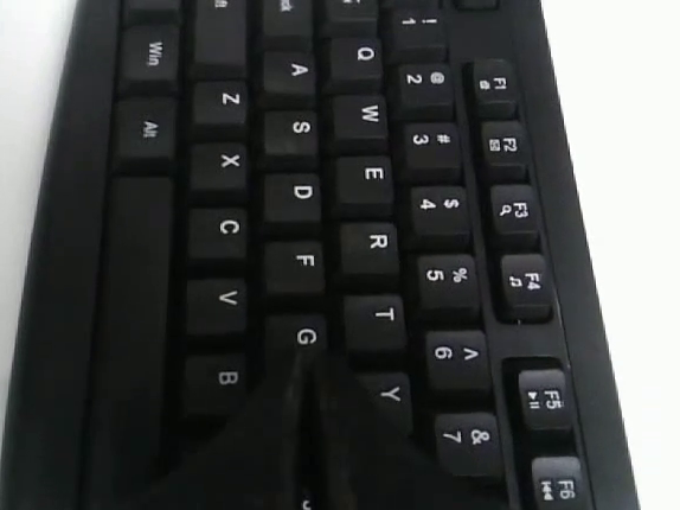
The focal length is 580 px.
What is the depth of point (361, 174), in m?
0.153
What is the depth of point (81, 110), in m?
0.162
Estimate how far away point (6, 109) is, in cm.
17.5
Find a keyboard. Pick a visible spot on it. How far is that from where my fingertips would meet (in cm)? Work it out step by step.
Where the fingertips would meet: pixel (307, 424), depth ≈ 12.0 cm
Keyboard: pixel (305, 177), depth ≈ 15.3 cm
Forward = object depth − fingertip depth = 15.3 − 12.0 = 3.3 cm
Right of the fingertips ≈ 0.0 cm
Down from the fingertips ≈ -5.6 cm
Straight-line distance = √(forward² + right² + down²) = √(3.3² + 0.0² + (-5.6)²) = 6.5 cm
